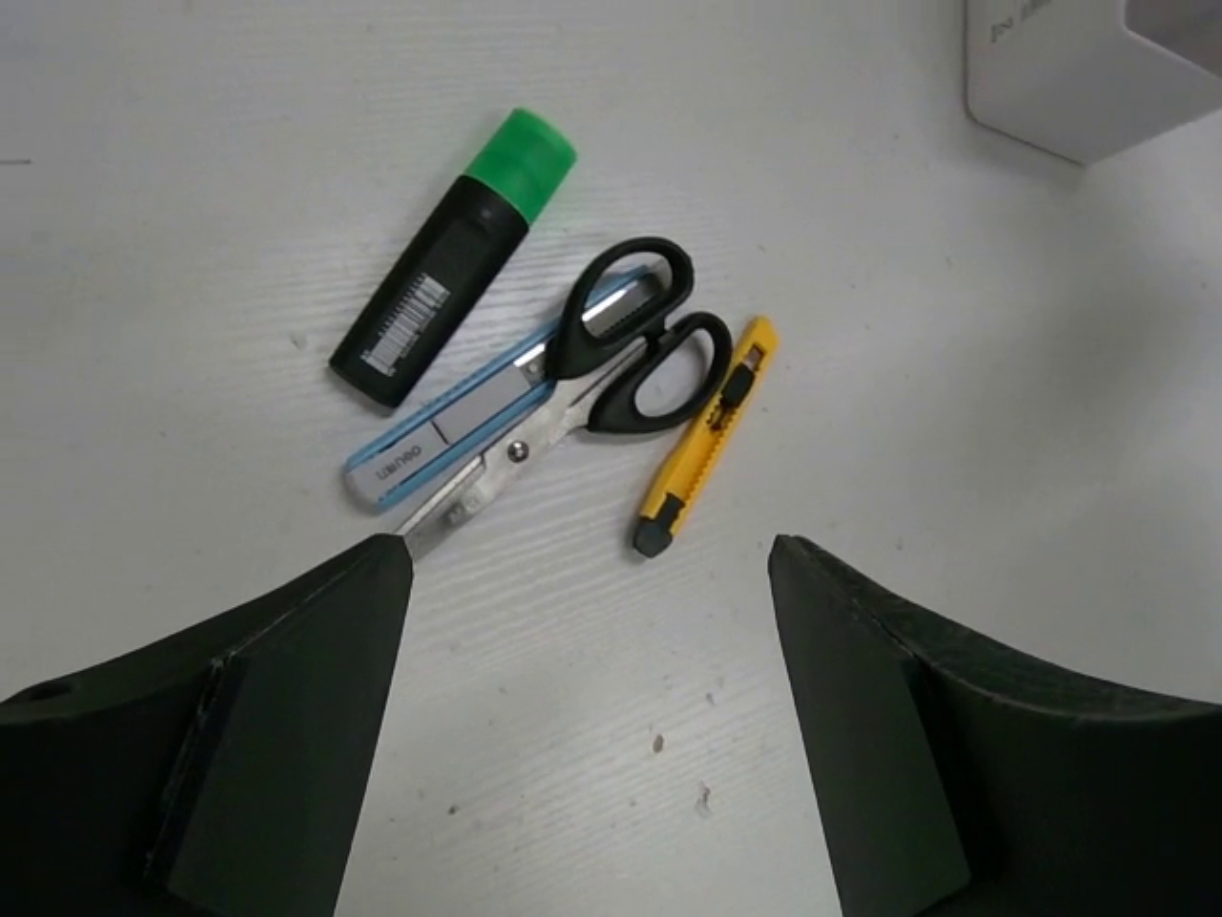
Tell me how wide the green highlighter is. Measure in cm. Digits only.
2.6

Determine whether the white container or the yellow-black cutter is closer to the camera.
yellow-black cutter

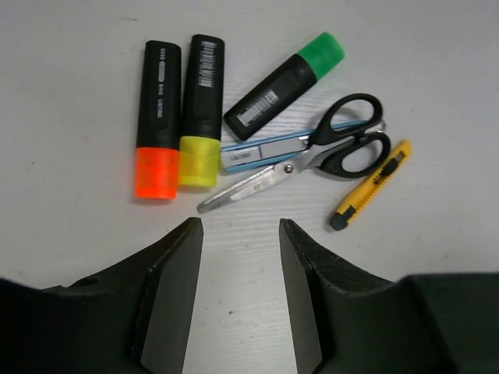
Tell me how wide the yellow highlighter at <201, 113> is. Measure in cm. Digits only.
2.5

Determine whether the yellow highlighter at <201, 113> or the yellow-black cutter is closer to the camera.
yellow highlighter

